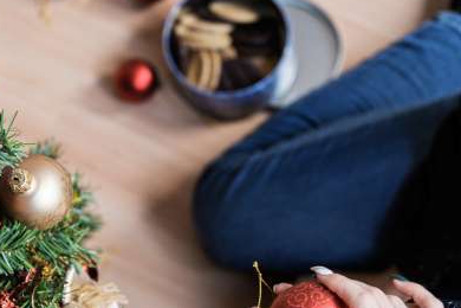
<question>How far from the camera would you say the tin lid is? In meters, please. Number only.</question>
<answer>1.55</answer>
